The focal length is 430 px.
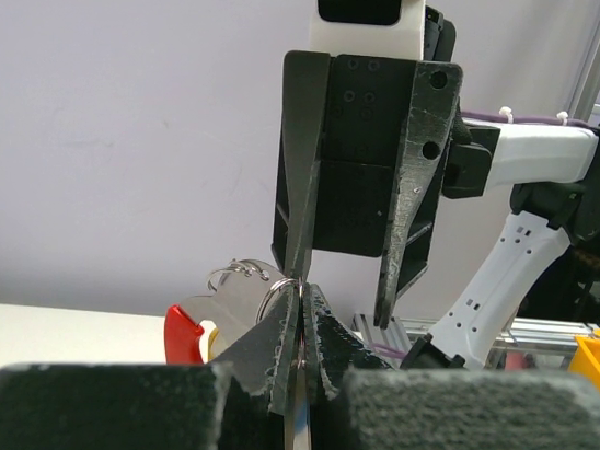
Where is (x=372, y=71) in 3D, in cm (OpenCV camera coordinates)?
(3.4, -7.2, 20.4)

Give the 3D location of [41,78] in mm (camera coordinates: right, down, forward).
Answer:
(-391, -221, 654)

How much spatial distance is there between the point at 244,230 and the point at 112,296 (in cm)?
28.4

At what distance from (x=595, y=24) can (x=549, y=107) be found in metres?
0.13

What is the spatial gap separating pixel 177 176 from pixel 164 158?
3.6 cm

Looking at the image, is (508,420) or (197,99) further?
(197,99)

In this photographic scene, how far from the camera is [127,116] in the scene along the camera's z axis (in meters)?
0.67

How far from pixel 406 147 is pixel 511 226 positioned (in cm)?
37.5

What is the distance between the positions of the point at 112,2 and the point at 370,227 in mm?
585

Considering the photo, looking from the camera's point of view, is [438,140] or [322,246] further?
[322,246]

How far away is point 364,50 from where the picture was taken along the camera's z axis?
21.2 cm

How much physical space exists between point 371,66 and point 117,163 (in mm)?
598

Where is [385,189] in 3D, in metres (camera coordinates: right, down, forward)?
(0.044, -0.018, 0.219)

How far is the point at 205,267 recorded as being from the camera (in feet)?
2.55

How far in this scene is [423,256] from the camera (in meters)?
0.22

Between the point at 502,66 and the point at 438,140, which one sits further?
the point at 502,66

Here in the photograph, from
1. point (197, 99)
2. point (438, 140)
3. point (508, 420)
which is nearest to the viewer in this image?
point (508, 420)

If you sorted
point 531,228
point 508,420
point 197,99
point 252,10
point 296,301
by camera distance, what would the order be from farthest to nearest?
point 197,99 → point 252,10 → point 531,228 → point 296,301 → point 508,420

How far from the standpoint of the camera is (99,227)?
0.74 metres

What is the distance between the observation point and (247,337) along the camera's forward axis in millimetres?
95

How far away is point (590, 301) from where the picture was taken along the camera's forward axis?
1.83 m

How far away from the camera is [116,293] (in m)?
0.79

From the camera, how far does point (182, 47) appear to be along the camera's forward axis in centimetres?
63.9
